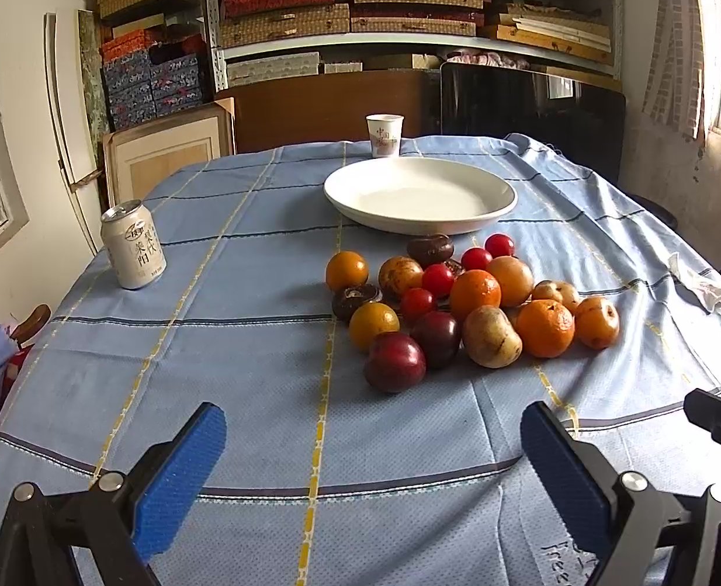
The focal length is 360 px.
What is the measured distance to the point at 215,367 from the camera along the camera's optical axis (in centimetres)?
26.4

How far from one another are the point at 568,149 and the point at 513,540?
5.677 feet

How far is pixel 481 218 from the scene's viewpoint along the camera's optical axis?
370 millimetres

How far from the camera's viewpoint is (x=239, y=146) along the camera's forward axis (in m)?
1.40

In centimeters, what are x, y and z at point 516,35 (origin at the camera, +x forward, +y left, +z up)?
(115.5, -65.8, 112.5)

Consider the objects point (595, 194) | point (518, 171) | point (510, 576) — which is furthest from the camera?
point (518, 171)

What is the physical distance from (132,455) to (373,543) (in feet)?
0.57

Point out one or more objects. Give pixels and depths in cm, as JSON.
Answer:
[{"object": "can", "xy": [134, 246], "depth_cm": 33.6}, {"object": "paper cup", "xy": [385, 135], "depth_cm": 65.3}, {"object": "dark red plum", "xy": [395, 361], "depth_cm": 22.3}]

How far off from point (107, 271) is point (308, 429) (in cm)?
37.0

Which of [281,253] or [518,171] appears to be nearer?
[281,253]

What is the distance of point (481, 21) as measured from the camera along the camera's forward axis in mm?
1212

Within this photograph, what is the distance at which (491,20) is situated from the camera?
120.6cm

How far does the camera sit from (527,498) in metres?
0.14

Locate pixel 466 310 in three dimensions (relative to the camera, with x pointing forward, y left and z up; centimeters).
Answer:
(27.2, -8.3, -1.3)

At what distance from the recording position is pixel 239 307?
32.7 centimetres

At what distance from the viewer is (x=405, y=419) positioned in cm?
21.4

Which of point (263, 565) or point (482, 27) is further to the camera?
point (482, 27)

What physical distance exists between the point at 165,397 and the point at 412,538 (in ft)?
0.67
